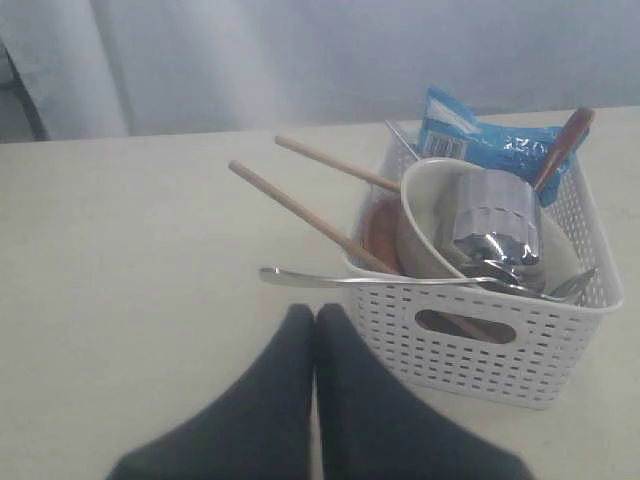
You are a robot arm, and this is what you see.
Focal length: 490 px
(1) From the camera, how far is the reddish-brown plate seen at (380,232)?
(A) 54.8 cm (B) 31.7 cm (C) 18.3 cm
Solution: (B) 31.7 cm
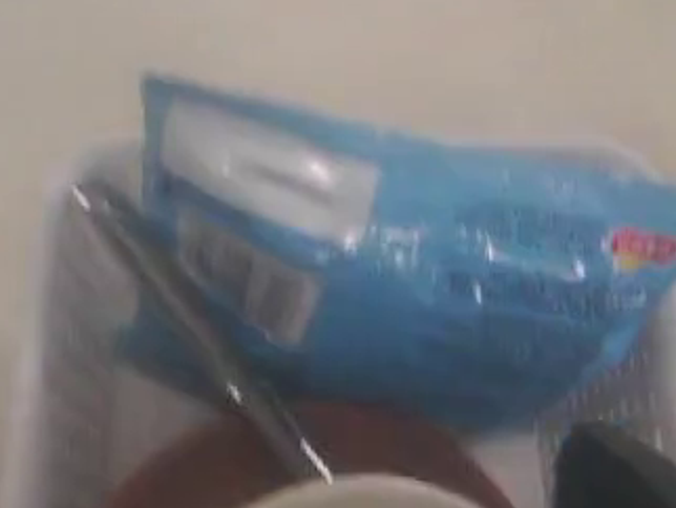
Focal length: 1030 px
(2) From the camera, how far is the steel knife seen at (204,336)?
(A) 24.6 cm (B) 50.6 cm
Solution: (A) 24.6 cm
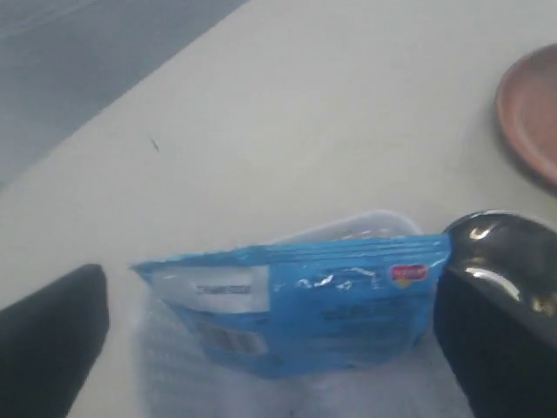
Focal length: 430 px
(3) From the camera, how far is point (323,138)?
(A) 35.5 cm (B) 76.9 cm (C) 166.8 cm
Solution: (A) 35.5 cm
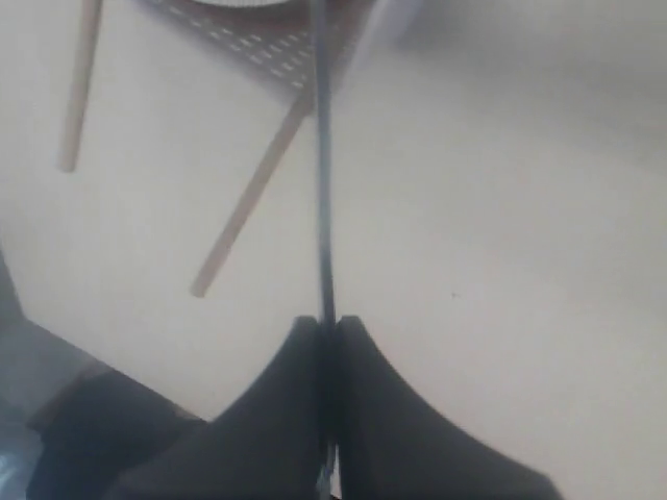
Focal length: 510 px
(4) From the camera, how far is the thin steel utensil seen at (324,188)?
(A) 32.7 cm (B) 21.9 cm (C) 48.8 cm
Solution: (A) 32.7 cm
